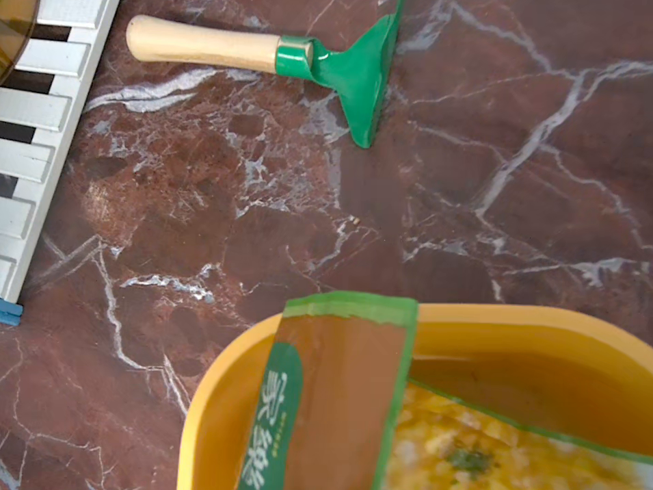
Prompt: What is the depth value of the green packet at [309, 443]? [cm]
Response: Roughly 10.2 cm.

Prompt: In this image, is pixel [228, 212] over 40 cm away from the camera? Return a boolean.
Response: false

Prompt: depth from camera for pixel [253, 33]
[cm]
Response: About 27.6 cm.

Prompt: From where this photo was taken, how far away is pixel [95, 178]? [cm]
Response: About 26.3 cm from the camera.

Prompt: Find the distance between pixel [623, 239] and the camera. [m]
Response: Depth: 0.220 m.

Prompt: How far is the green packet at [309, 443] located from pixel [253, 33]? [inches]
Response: I get 9.3 in.

